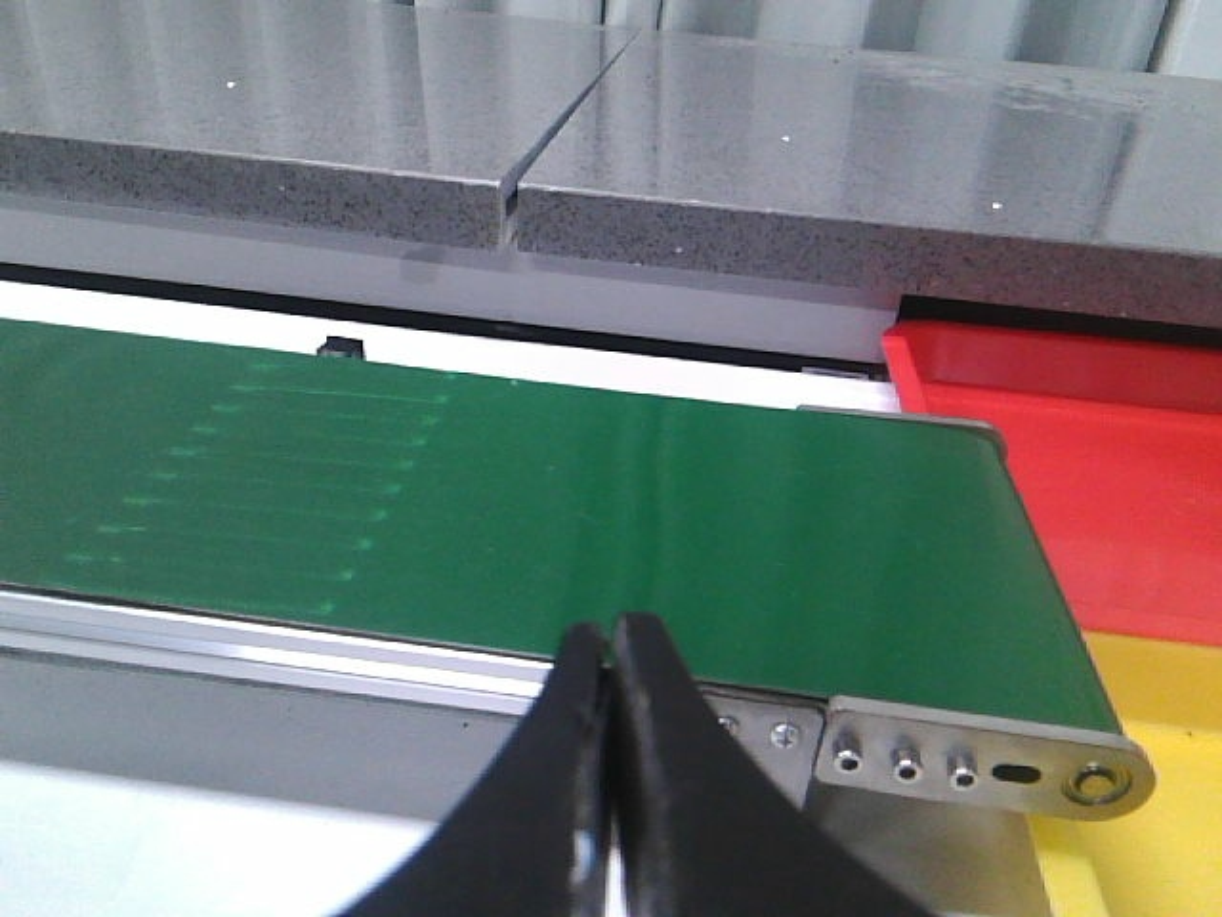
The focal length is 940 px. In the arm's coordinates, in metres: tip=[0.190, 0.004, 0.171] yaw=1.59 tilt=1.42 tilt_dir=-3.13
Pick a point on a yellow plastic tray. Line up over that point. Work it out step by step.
Yellow plastic tray: pixel (1142, 864)
Where the gripper would land: below the picture
Error right in the picture ≈ 0.163 m
Error up in the picture ≈ 0.099 m
Picture right, in the arm's axes = (cos(yaw), sin(yaw)) = (cos(1.59), sin(1.59)) = (-0.019, 1.000)
Picture up, in the arm's axes = (-sin(yaw), cos(yaw)) = (-1.000, -0.019)
Move = error right * picture right + error up * picture up = 0.163 * (-0.019, 1.000) + 0.099 * (-1.000, -0.019) = (-0.102, 0.161) m
New position = tip + move = (0.190, 0.004) + (-0.102, 0.161) = (0.088, 0.165) m
Distance to move = sqrt((-0.102)^2 + 0.161^2) = 0.191 m
Lined up to begin with (within 0.02 m)? 0.191 >= 0.02, so no
